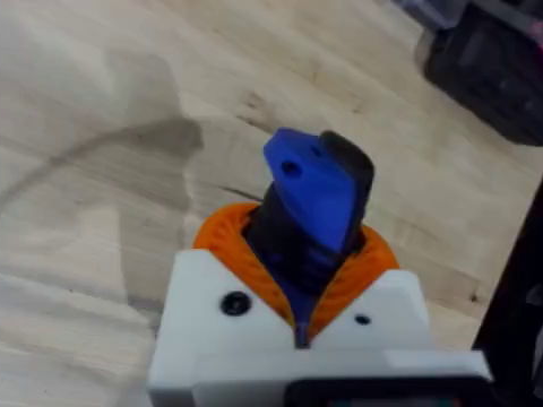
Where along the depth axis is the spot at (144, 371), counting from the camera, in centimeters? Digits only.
36.6
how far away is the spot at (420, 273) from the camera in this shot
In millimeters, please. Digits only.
453
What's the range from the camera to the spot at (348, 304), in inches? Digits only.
5.7
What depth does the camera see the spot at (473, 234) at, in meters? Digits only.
0.471
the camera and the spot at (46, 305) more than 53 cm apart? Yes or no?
No
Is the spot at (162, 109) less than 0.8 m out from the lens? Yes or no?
Yes
